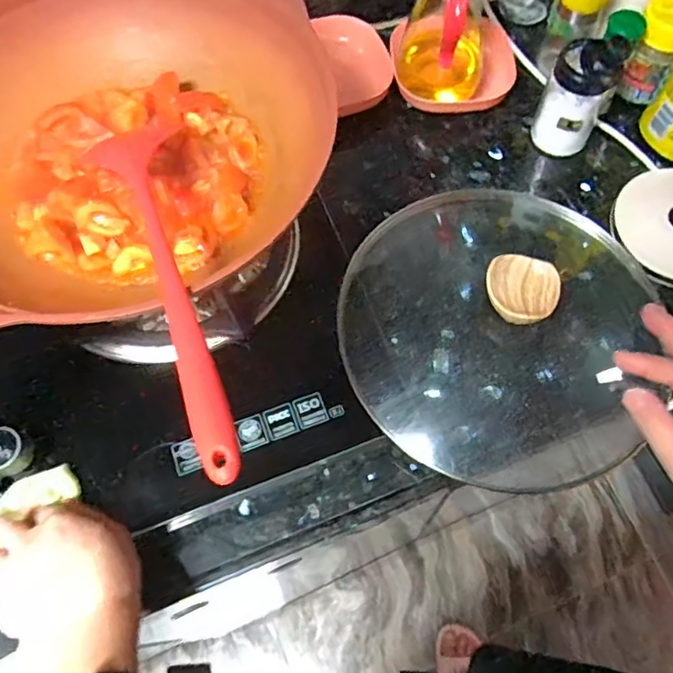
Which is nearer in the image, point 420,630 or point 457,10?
point 457,10

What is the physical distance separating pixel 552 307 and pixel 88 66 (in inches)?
18.26

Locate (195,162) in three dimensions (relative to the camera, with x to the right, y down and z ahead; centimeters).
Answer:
(-11.8, -14.8, 51.5)

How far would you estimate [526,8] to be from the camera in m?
0.74

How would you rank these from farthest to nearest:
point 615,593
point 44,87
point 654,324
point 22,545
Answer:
point 615,593
point 44,87
point 22,545
point 654,324

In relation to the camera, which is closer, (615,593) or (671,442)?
(671,442)

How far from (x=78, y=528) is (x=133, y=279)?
0.623ft

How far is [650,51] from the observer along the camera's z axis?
1.967 feet

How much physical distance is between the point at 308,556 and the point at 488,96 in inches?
36.72

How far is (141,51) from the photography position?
55.0 centimetres

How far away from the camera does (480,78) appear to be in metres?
0.66

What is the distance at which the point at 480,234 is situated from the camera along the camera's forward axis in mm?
672

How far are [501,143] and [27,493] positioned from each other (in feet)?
1.92

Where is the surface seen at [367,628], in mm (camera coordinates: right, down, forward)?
(65, 597, 1144)

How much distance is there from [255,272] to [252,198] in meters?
0.09

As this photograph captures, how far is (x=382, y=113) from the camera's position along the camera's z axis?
66.7cm

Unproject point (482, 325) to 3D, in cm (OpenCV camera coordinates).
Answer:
(14.8, -1.1, 56.5)

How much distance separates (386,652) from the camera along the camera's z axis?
1127 millimetres

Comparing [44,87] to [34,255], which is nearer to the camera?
[34,255]

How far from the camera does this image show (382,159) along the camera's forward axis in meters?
0.66

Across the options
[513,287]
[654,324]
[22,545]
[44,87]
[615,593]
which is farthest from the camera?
[615,593]

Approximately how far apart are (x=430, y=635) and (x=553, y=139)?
3.226ft

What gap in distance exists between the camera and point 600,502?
1.16 meters
